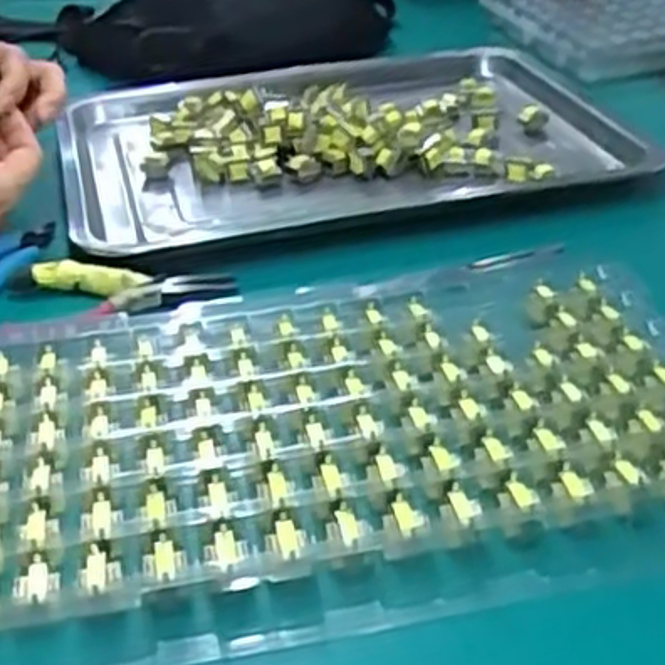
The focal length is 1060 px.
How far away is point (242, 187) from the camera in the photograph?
69.7 cm

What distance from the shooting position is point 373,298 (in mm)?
535

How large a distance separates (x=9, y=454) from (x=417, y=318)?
19.7 cm

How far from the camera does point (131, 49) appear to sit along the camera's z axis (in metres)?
0.90

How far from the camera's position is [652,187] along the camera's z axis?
64.4 centimetres

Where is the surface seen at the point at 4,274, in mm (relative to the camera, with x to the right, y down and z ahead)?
(-182, -32, 590)

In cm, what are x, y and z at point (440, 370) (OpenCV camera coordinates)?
(4.9, 1.7, 48.3)

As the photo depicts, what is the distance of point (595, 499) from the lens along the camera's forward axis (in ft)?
1.31

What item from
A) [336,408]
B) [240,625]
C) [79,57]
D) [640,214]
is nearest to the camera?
[240,625]

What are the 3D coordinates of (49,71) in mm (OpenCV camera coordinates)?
(-176, -163, 656)

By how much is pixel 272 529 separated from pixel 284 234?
25.0cm

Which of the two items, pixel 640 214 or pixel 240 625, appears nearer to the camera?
pixel 240 625

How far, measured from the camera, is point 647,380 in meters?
0.46

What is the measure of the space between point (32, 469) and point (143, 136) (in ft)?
1.41

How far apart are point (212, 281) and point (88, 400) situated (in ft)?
0.42

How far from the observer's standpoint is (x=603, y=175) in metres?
0.64

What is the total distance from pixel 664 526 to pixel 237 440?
0.565 feet

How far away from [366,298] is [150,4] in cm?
50.6

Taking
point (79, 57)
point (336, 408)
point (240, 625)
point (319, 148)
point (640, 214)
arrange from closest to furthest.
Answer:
point (240, 625), point (336, 408), point (640, 214), point (319, 148), point (79, 57)

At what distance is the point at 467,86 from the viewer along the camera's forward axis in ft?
2.65

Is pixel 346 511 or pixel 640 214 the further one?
pixel 640 214

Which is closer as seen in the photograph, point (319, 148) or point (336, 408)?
point (336, 408)

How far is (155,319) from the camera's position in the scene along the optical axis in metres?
0.52
